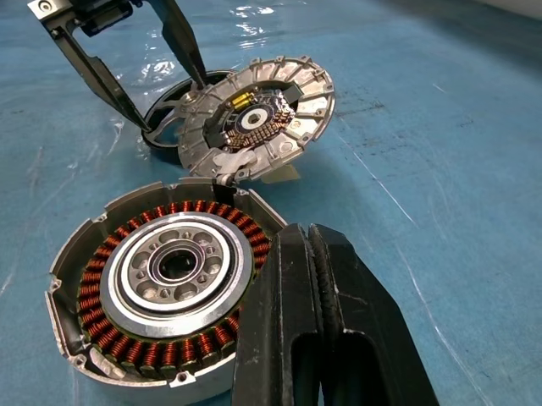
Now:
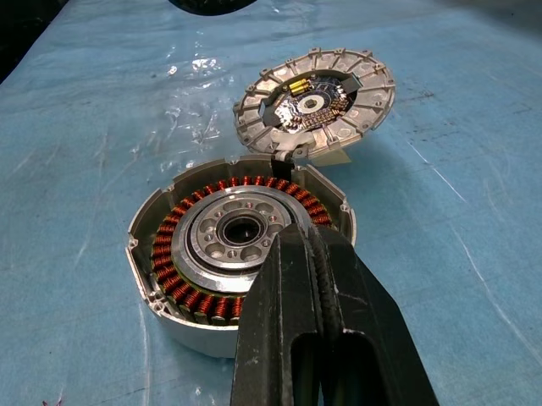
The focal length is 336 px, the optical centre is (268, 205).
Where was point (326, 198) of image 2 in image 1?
[268, 225]
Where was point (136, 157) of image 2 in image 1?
[74, 175]
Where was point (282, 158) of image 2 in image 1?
[223, 182]
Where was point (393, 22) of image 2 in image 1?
[347, 28]
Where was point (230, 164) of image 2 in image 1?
[169, 188]
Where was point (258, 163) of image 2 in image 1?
[199, 187]
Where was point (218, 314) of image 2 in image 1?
[148, 363]
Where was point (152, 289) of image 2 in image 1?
[80, 332]
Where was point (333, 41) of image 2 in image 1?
[287, 46]
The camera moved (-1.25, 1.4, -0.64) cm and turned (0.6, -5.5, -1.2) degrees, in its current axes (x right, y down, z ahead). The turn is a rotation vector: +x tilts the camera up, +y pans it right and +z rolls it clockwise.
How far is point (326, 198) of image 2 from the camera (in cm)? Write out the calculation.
Same point in image 1: (268, 225)
Lens distortion: small
Corrected for the turn = (268, 225) rotated by (-0.6, 5.5, 1.2) degrees = (300, 229)
Parallax in y = 229 - 198 = 31 px
Pixels from centre = 229 - 205 = 24 px
Depth = (focal length * move down - pixels from centre * move ahead) / parallax = (336 * 1.4 - 24 * (-0.64)) / 31 = (470.4 - (-15.36)) / 31 = 485.76 / 31 = 15.7 cm
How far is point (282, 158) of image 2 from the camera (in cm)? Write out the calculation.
Same point in image 1: (223, 182)
Lens distortion: small
Corrected for the turn = (223, 182) rotated by (-0.6, 5.5, 1.2) degrees = (256, 185)
Parallax in y = 185 - 158 = 27 px
Pixels from centre = 185 - 205 = -20 px
Depth = (focal length * move down - pixels from centre * move ahead) / parallax = (336 * 1.4 - (-20) * (-0.64)) / 27 = (470.4 - 12.8) / 27 = 457.6 / 27 = 16.9 cm
